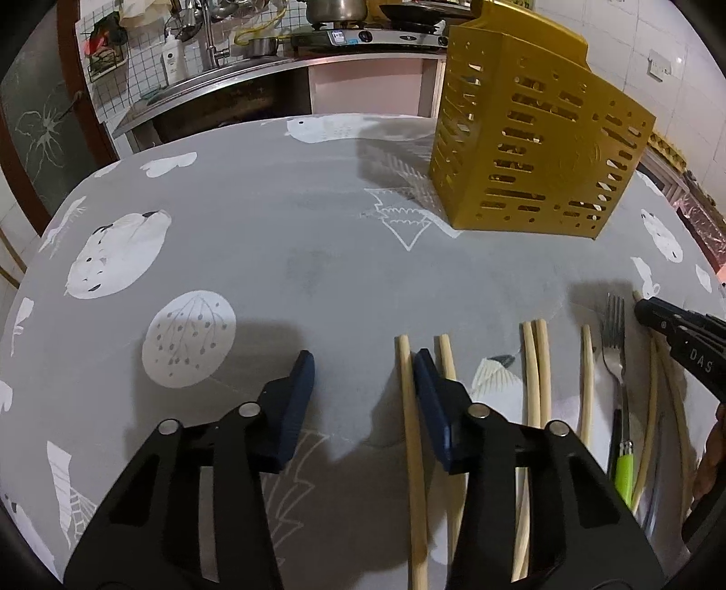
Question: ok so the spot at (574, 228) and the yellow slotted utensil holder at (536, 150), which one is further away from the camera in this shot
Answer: The spot at (574, 228) is deeper.

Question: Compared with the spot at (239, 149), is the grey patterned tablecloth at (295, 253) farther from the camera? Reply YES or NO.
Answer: NO

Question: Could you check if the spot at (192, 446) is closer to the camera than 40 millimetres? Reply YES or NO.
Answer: NO

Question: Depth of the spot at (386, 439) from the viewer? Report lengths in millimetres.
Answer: I'd say 105 millimetres.

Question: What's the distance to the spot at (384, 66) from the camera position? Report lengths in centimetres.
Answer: 82.2 centimetres.

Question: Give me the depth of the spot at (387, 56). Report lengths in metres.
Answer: I'd say 0.746 metres.

